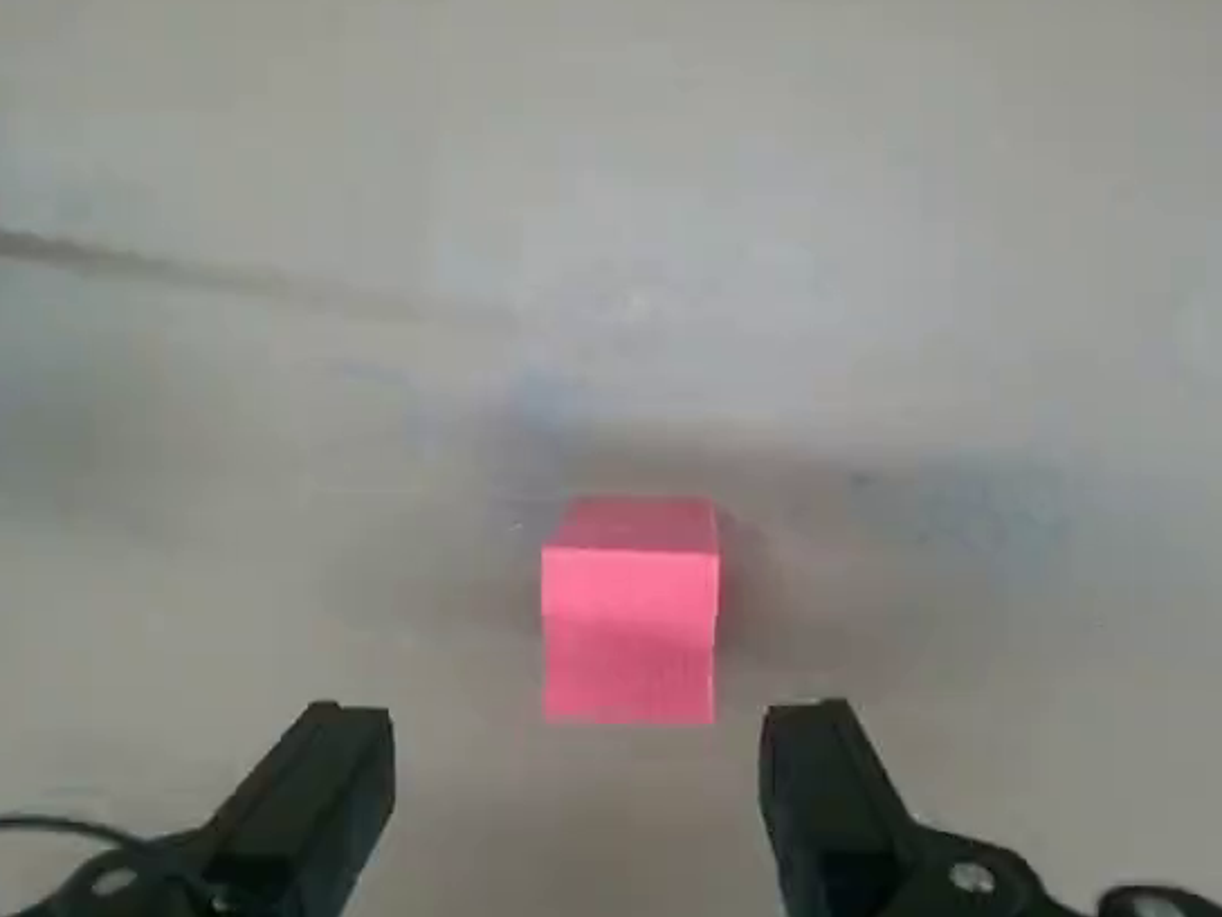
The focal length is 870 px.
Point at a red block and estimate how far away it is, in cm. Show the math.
Location: (634, 560)
Edges: (542, 610), (717, 610)
Apparent size = 717 - 542 = 175 px
Actual size ~ 6.0 cm
Depth = focal length * actual size / apparent size = 870 * 6.0 / 175 = 29.8 cm
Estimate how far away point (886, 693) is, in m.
0.420
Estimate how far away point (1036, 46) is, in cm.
38.9
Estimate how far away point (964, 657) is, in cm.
41.7
